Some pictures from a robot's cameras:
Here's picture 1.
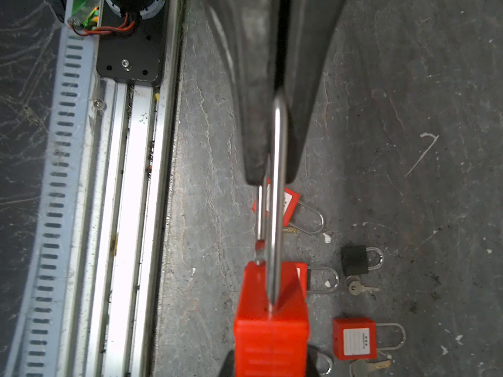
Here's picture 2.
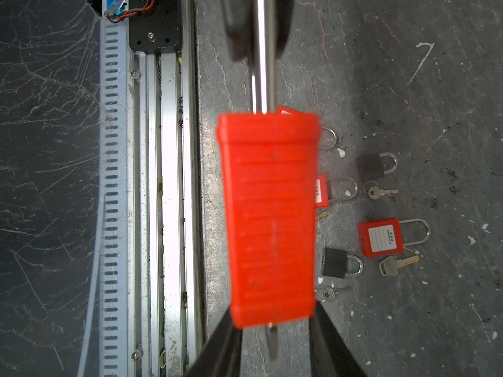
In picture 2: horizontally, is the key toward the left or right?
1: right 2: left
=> 1
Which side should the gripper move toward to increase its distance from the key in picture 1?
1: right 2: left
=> 2
